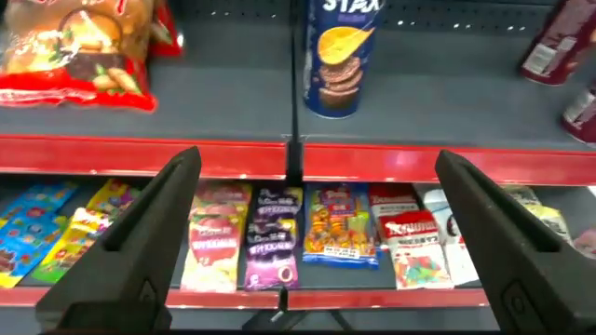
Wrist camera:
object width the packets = 12.0 cm
